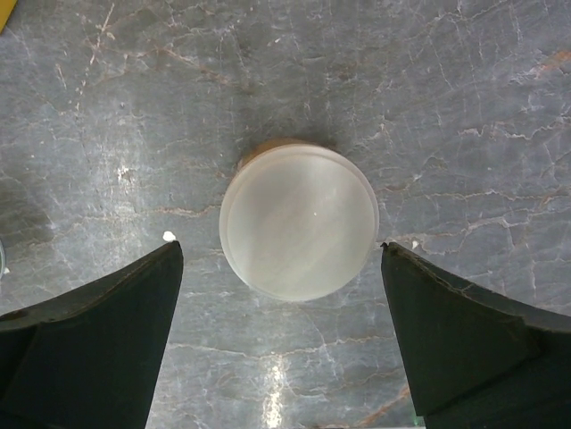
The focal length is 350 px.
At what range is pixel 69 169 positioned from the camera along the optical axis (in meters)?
0.194

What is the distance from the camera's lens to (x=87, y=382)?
0.079m

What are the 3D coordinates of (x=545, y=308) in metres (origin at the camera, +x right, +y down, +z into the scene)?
(0.194, 0.069, 0.257)

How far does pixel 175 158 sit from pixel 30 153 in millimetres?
78

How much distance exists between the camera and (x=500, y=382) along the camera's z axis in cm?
7.0

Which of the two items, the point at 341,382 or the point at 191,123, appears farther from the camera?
the point at 341,382

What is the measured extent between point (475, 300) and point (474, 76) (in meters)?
0.170

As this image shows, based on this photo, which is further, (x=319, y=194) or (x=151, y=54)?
(x=151, y=54)

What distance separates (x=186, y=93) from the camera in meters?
0.190

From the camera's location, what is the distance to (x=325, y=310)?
236 millimetres

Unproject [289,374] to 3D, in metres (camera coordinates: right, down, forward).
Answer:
(0.003, 0.112, 0.247)

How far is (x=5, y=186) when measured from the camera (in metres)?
0.192

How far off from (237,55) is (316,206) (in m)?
0.105

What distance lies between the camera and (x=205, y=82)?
19.0 cm

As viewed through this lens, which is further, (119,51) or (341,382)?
(341,382)

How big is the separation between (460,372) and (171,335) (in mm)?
190

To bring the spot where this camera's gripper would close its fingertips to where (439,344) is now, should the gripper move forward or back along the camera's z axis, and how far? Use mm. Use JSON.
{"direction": "back", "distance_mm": 53}

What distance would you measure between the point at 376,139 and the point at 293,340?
0.471ft

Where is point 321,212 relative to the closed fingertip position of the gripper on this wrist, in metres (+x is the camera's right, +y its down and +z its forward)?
(0.016, -0.018, -0.012)

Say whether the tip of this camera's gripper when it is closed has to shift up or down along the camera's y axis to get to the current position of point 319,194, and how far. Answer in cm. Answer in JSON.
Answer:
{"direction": "up", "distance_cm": 2.5}

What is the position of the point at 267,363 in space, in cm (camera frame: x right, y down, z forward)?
(-1.3, 10.3, 24.2)

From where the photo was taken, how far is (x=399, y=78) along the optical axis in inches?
7.91

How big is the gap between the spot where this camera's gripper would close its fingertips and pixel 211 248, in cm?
7.9

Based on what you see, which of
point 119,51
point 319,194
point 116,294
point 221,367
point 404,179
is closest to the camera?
point 116,294

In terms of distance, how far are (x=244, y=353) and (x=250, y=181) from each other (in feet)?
0.496

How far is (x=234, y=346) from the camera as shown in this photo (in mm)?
236

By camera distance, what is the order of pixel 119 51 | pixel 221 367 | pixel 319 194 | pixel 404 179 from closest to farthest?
1. pixel 319 194
2. pixel 119 51
3. pixel 404 179
4. pixel 221 367
